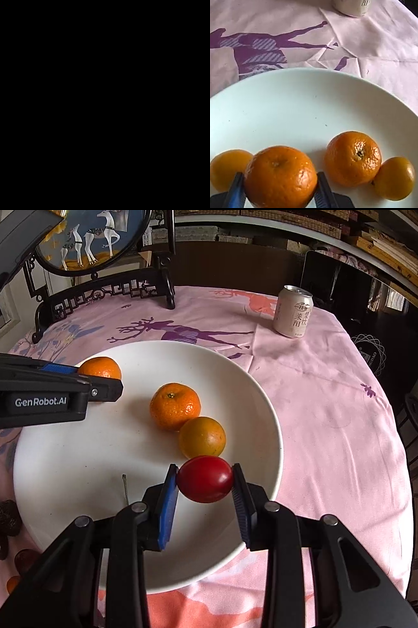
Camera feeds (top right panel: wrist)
### What is the direct line distance between pixel (413, 141) and the tangerine @ (352, 158) (cm)?
approximately 8.2 centimetres

### Let me know whether the large mandarin @ (280, 179) is farther from the camera than 5 centimetres. Reply YES or NO.
YES

### Which of the tangerine @ (352, 158) and the pink tablecloth @ (400, 47) is at the front, depth-wise?
the tangerine

